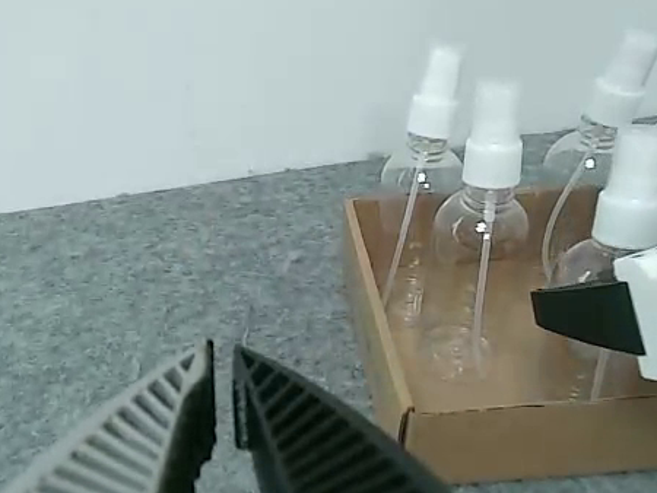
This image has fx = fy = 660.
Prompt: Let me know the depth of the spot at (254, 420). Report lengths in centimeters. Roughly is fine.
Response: ~11 centimeters

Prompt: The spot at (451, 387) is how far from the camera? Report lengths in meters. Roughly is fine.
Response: ~0.31 meters

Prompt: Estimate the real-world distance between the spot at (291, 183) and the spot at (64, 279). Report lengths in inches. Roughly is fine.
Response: ~6 inches

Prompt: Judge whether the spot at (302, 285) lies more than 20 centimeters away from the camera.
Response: Yes

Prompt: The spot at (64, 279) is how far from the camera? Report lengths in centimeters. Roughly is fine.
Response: ~37 centimeters

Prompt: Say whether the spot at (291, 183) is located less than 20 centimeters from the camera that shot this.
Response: No

